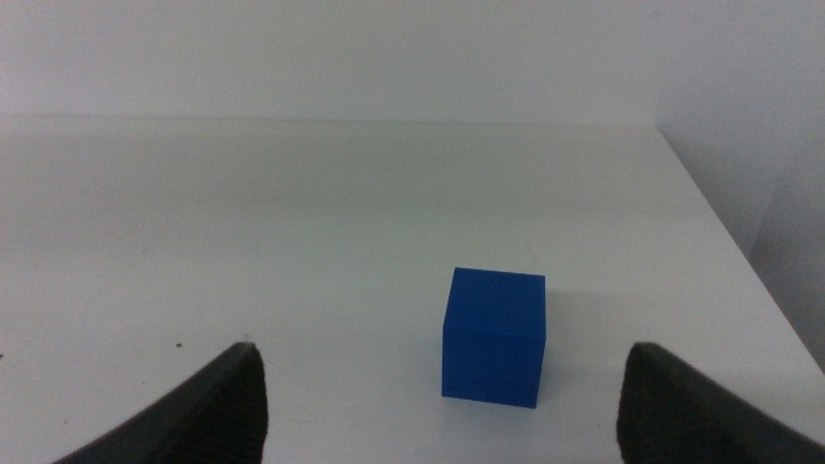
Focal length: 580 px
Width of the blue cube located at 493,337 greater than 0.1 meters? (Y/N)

N

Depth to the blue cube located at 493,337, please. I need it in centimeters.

27.7

